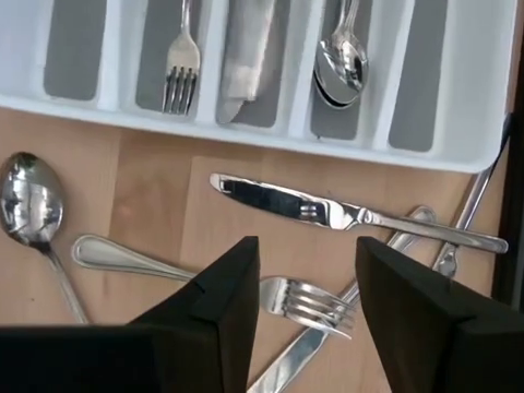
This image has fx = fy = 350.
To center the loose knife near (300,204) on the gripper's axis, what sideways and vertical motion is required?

right by 11 millimetres, then down by 39 millimetres

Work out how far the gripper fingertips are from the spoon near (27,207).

approximately 200 millimetres

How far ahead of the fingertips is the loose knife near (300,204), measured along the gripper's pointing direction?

approximately 139 millimetres

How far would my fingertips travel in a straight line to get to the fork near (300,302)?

approximately 160 millimetres

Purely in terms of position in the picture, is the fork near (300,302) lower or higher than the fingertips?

lower

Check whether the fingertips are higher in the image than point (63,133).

no

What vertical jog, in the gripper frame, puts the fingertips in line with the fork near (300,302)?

down by 108 millimetres

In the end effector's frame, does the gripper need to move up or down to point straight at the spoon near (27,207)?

down

